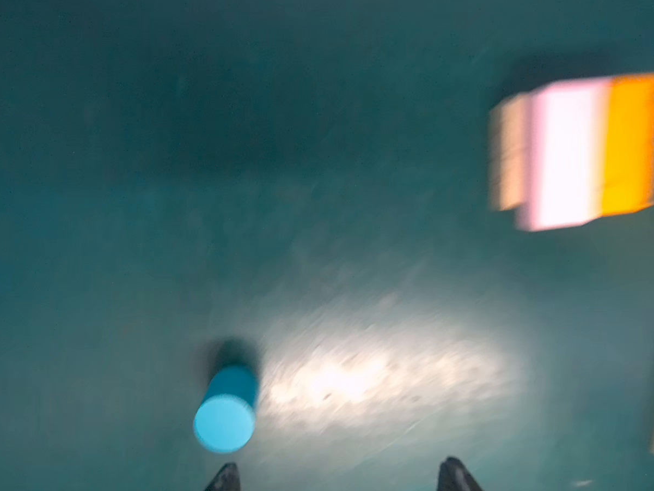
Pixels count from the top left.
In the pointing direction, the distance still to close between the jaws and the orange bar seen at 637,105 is 12.3 centimeters.
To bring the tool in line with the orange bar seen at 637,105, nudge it right.
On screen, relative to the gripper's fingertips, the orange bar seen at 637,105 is higher.
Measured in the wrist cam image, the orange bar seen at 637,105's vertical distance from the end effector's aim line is 7.1 centimeters up.
